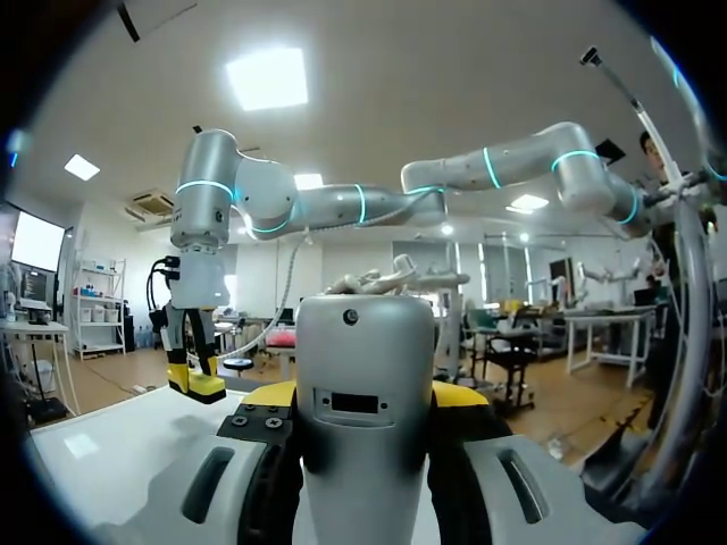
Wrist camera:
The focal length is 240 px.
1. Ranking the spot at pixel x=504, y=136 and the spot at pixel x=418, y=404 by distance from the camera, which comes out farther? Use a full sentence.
As for the spot at pixel x=504, y=136 and the spot at pixel x=418, y=404, the farther away is the spot at pixel x=504, y=136.
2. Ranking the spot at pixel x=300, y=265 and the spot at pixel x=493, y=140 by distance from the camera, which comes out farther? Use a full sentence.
As for the spot at pixel x=300, y=265 and the spot at pixel x=493, y=140, the farther away is the spot at pixel x=300, y=265.
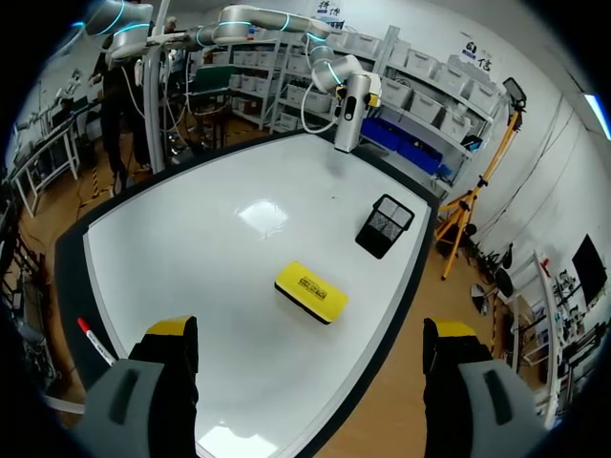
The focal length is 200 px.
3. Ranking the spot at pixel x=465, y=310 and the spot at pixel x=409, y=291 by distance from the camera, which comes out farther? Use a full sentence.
As for the spot at pixel x=465, y=310 and the spot at pixel x=409, y=291, the farther away is the spot at pixel x=465, y=310.
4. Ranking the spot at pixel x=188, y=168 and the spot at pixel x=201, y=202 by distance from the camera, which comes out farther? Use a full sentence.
As for the spot at pixel x=188, y=168 and the spot at pixel x=201, y=202, the farther away is the spot at pixel x=188, y=168.
